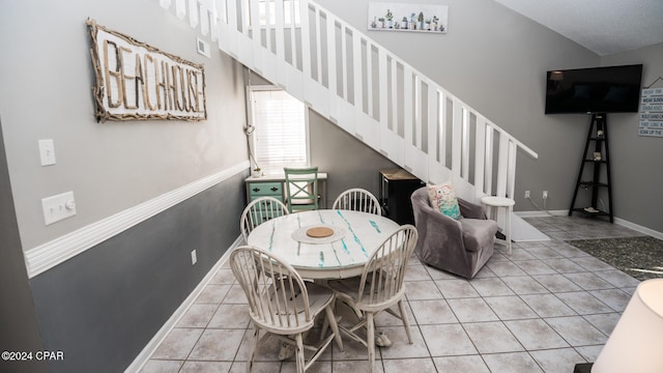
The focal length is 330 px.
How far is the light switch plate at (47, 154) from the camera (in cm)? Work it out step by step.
Endpoints: (45, 139), (48, 165)
Actual size ≈ 11.6 cm
Size in pixels = √((48 - 45)² + (165 - 139)²) = 26 px
Depth = focal length · actual size / size in pixels = 330 · 11.6 / 26 = 147.2 cm
